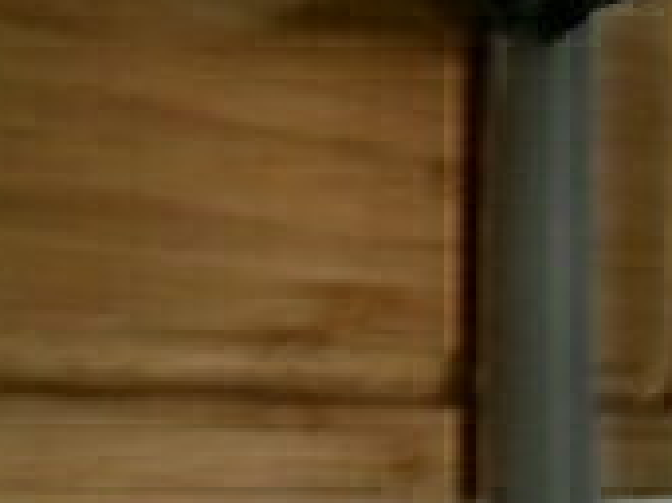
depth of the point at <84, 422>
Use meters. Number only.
0.157

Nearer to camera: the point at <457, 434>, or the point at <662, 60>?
point at <457, 434>

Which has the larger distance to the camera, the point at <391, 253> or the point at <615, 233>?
point at <615, 233>

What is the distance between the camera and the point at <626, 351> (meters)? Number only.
0.217

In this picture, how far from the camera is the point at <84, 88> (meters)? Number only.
0.163

